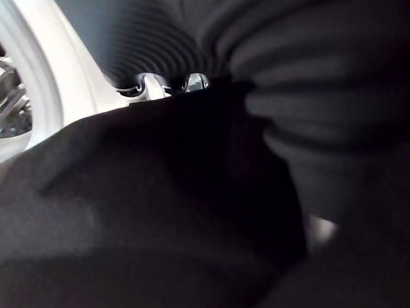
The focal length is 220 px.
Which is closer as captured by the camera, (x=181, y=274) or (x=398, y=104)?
(x=398, y=104)

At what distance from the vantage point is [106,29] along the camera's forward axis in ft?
0.252

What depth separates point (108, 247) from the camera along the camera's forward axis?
0.273ft

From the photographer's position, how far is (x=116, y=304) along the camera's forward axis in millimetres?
77

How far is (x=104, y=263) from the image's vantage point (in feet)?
0.270

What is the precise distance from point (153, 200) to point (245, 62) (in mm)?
59

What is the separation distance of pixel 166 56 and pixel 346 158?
0.234ft

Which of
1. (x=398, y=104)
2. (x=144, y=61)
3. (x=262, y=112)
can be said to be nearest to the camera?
(x=398, y=104)

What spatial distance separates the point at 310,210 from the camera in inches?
2.72

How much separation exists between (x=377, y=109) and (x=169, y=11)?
0.197 ft

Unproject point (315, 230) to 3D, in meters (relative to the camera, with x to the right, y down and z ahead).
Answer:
(0.034, 0.023, 0.066)

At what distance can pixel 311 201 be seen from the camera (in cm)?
6.8

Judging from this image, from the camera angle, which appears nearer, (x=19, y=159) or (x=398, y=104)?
(x=398, y=104)

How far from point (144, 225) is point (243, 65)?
67 mm

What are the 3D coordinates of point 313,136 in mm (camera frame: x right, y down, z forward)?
(30, -5, 62)

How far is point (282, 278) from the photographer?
0.058 meters

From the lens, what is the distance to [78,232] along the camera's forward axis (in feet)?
0.289

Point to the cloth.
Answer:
(149, 220)
